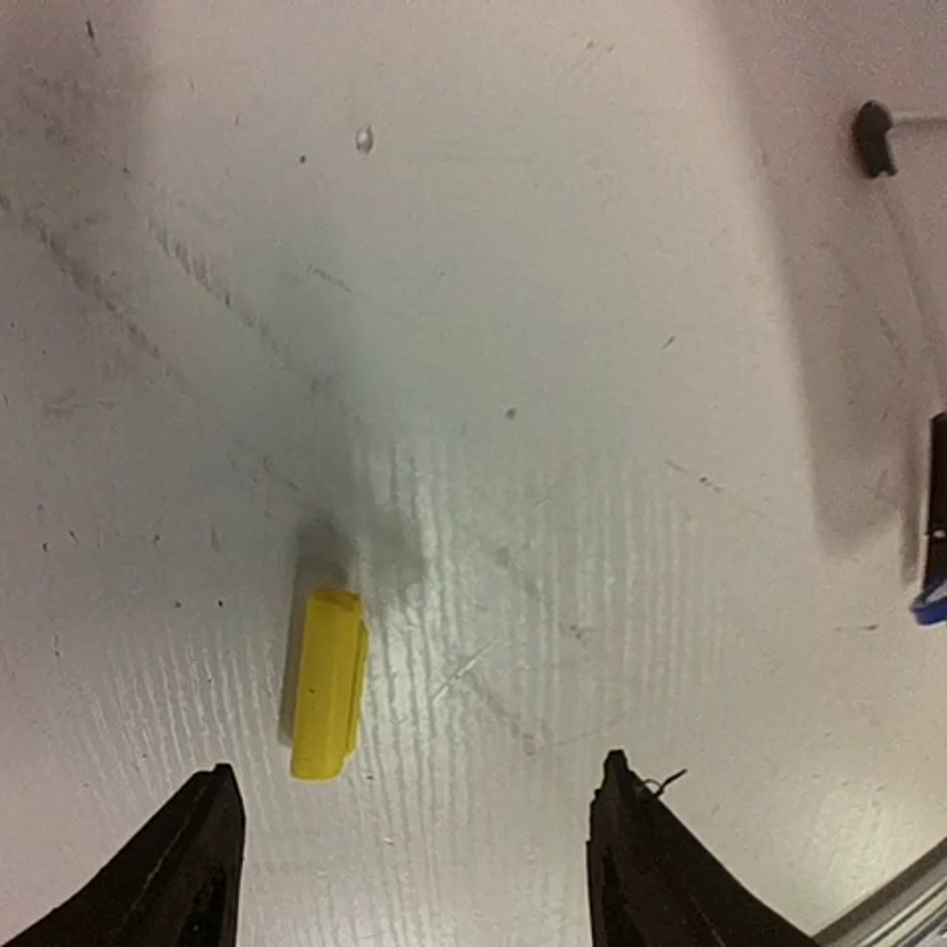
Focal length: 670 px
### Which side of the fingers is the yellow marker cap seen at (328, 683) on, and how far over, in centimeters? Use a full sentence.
The left/right displacement of the yellow marker cap seen at (328, 683) relative to the tool tip is 2.0 centimeters left.

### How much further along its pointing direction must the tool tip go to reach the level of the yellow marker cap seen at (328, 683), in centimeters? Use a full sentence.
The gripper's remaining advance to be level with the yellow marker cap seen at (328, 683) is 4.1 centimeters.

